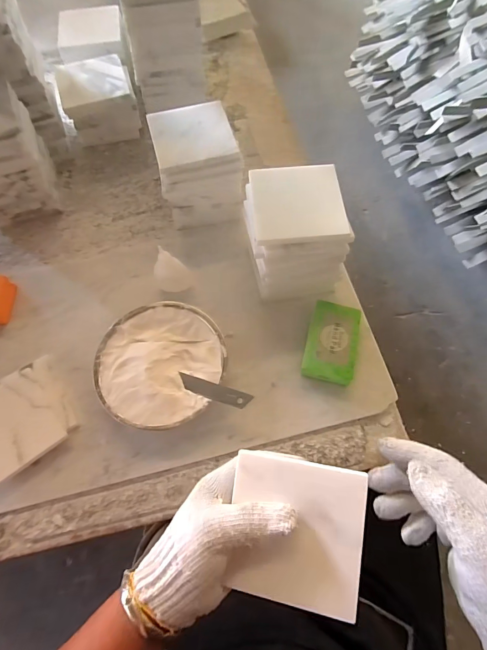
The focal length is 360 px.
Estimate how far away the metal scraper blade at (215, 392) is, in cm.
39.7
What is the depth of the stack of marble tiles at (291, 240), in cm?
45.1
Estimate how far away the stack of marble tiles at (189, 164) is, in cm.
51.0
